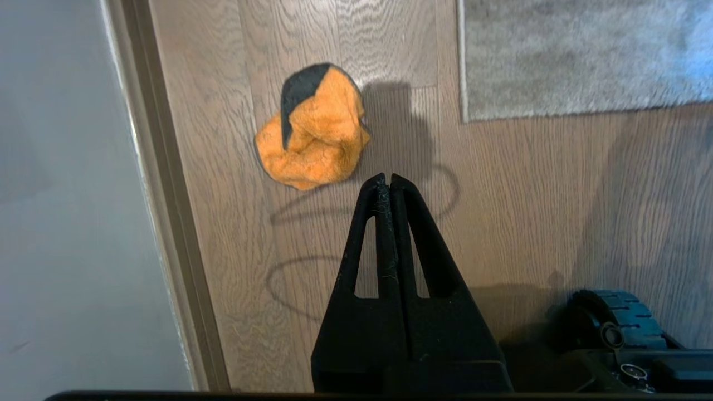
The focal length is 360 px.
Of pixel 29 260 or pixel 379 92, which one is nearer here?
pixel 29 260

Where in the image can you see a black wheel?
[610, 314]

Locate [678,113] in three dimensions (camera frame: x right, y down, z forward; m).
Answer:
(0.440, -0.130, 0.494)

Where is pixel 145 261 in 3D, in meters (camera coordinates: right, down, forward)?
(-0.262, 0.066, 0.449)

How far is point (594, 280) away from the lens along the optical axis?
56.2cm

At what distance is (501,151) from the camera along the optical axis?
51.3 cm

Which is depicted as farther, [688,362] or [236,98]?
[236,98]

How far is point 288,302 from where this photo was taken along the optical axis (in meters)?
0.578

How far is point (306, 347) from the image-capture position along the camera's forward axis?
60.1 cm

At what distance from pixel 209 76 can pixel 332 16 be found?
18.2 centimetres

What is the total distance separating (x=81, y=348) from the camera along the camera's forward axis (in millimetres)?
349

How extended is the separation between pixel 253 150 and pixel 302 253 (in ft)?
0.555

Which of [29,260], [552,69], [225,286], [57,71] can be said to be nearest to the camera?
[29,260]

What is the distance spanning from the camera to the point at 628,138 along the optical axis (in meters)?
0.504

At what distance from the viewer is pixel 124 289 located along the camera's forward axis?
412 millimetres

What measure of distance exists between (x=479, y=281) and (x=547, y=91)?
0.951 ft

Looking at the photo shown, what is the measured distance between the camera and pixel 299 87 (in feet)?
1.576

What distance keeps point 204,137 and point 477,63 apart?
0.385m
